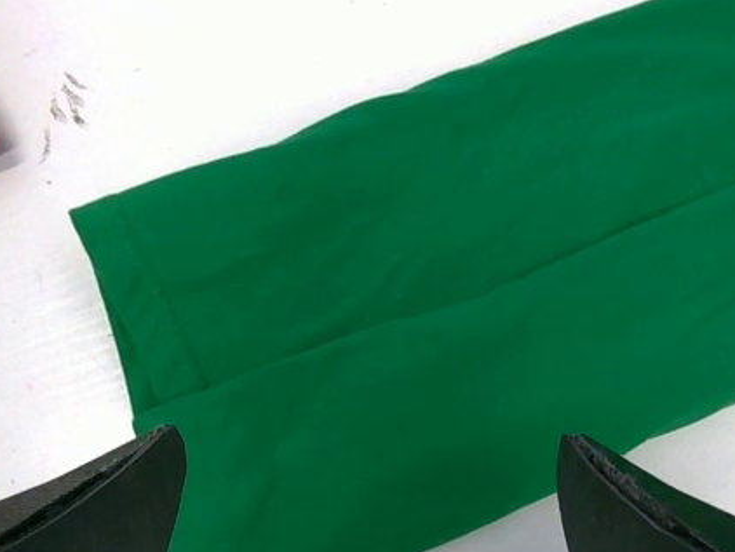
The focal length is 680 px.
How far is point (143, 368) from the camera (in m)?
0.280
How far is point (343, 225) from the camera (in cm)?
29.6
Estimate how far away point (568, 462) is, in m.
0.145
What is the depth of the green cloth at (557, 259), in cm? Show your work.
Real size: about 18.5 cm
Opposite edges: (485, 62), (626, 448)
Apparent size = sqrt((626 - 485)^2 + (448 - 62)^2) = 411 px
Distance from the camera = focal length * real size / apparent size = 680 * 18.5 / 411 = 30.6 cm
